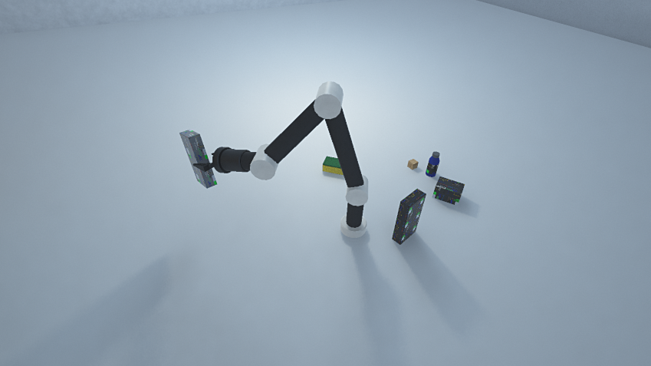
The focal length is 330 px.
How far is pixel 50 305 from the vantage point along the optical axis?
96.9 centimetres

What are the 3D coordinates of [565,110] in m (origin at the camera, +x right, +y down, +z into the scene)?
(1.434, -0.434, 1.961)

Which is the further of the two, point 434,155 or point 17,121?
point 17,121

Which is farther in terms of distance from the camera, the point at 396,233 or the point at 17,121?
the point at 17,121

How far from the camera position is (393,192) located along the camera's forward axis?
4.485 feet

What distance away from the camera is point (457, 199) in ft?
4.255

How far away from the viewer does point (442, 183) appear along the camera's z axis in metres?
1.329

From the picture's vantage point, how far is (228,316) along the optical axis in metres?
0.953

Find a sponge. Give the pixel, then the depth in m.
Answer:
[332,166], 1.432 m

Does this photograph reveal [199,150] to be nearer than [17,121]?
Yes

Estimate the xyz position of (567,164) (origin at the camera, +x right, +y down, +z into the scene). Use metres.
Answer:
(1.138, -0.086, 1.543)

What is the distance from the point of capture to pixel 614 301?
1009 millimetres

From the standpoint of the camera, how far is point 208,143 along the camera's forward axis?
161.6 centimetres

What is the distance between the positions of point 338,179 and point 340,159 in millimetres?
437

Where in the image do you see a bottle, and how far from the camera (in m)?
[432, 164], 1.409 m

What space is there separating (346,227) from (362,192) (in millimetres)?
184

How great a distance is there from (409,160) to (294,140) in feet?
2.409

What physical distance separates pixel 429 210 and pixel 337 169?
41.9 centimetres

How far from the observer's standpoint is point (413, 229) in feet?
3.878

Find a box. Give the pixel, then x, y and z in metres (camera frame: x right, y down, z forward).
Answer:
(408, 215), at (0.268, 0.106, 1.069)
